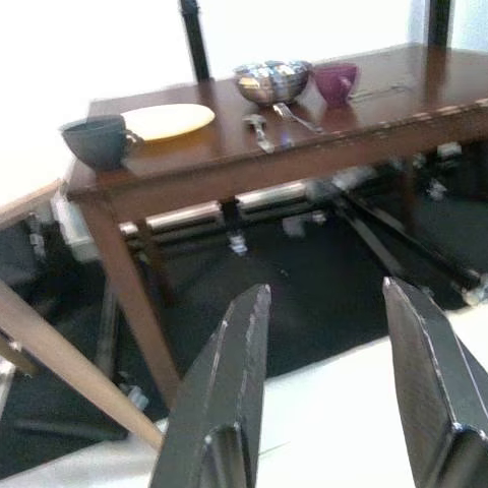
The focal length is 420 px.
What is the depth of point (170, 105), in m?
0.944
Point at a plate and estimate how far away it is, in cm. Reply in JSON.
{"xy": [156, 122], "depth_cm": 80.4}
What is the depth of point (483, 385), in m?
0.073
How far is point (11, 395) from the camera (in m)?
1.063
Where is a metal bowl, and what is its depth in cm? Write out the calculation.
Location: (271, 81)
Opposite edges: (236, 83), (306, 83)
Size in pixels = 306 - 236 = 70 px
Physical size ≈ 14.0 cm
Distance from the camera = focal length * physical size / size in pixels = 420 * 14.0 / 70 = 84.0 cm
